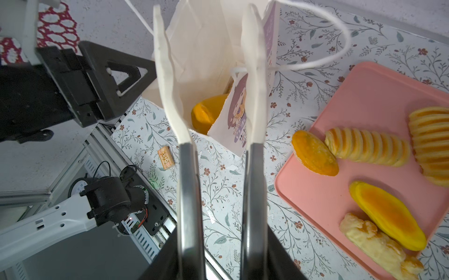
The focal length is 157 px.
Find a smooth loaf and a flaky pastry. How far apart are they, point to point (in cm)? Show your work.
Smooth loaf: at (388, 215), depth ≈ 28.3 cm
Flaky pastry: at (379, 244), depth ≈ 26.5 cm
Offset across the image ≈ 5.1 cm
Depth offset = 28.3 - 26.5 = 1.8 cm
Distance = sqrt(offset across the image^2 + depth offset^2) = sqrt(5.1^2 + 1.8^2) = 5.4 cm
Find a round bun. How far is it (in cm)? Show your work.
Position in the image: (314, 153)
Edge pixels: (303, 164), (325, 145)
Size in the image = sqrt((325 - 303)^2 + (164 - 145)^2) = 29 px
Actual size ≈ 6.1 cm
Depth = focal length * actual size / size in the image = 157 * 6.1 / 29 = 33.0 cm
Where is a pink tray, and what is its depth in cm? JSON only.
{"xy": [340, 97], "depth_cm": 38.7}
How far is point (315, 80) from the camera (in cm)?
41.6
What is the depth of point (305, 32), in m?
0.455
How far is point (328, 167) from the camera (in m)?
0.320
